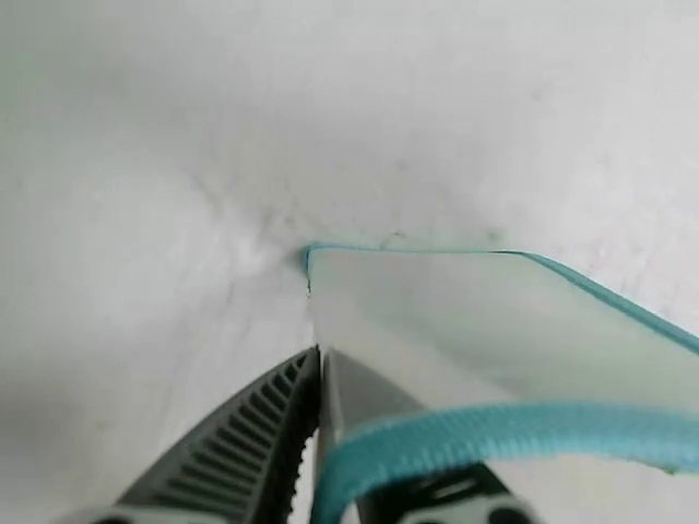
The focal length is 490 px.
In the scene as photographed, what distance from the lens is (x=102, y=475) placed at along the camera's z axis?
27.6 cm

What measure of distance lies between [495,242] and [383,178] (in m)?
0.071

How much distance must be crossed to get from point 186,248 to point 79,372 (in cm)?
9.0

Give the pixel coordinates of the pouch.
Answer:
(481, 328)

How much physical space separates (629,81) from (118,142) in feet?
0.892

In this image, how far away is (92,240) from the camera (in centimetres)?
26.1

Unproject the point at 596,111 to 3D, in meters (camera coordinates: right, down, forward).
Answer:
(0.133, -0.083, 0.266)

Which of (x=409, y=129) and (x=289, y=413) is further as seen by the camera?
(x=409, y=129)

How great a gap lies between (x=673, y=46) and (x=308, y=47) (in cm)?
19.6

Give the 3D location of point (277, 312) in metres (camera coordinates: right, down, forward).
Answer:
(-0.039, 0.026, 0.271)

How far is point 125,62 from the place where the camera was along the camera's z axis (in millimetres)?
252

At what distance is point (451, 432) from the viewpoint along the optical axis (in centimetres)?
9.0

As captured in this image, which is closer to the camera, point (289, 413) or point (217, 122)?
point (289, 413)

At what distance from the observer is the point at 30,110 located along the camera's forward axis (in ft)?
0.828

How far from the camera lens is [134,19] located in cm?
25.0

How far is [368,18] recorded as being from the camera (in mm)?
255

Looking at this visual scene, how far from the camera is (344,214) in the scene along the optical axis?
0.266m
